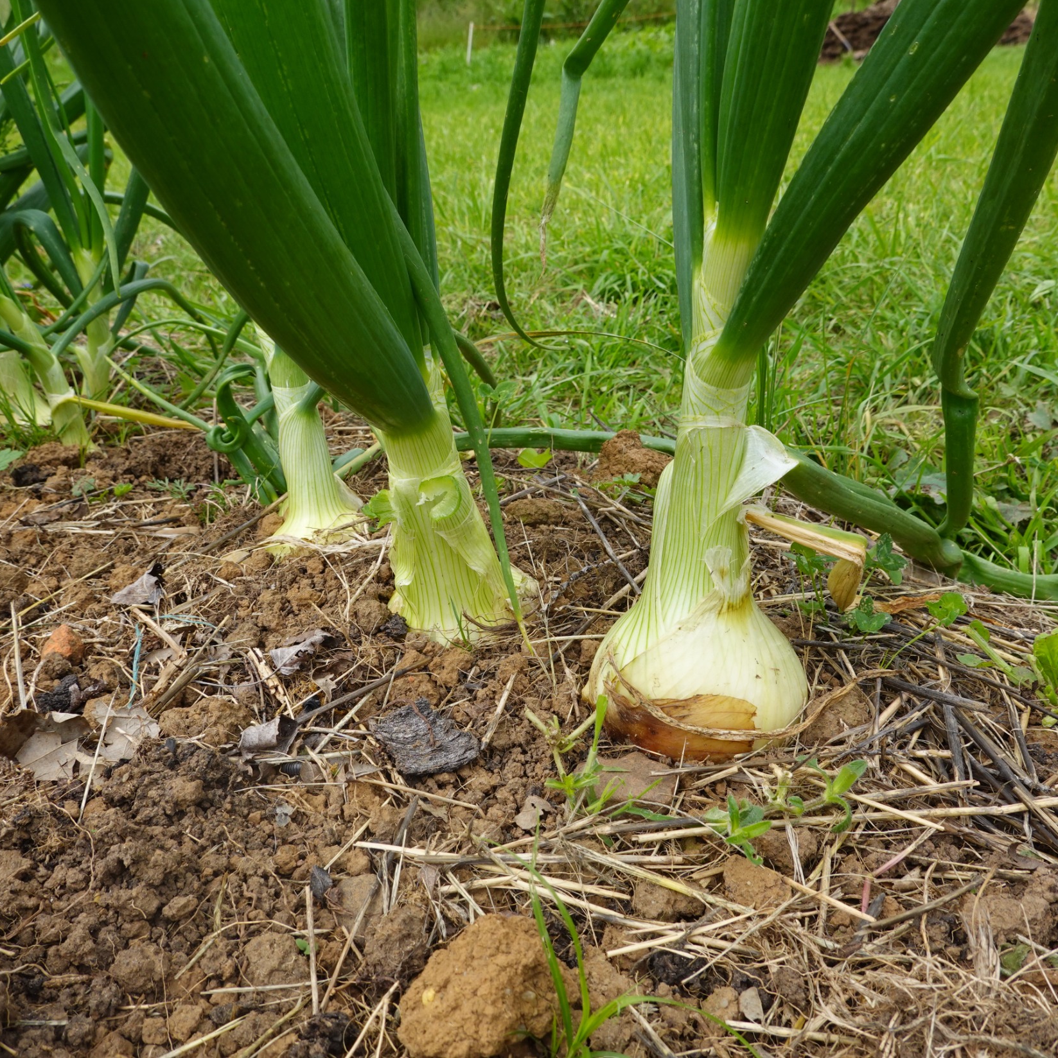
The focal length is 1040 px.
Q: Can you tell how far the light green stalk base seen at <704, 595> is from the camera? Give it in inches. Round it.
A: Approximately 14 inches.
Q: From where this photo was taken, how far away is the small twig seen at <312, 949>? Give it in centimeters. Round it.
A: I'd estimate 30 centimeters.
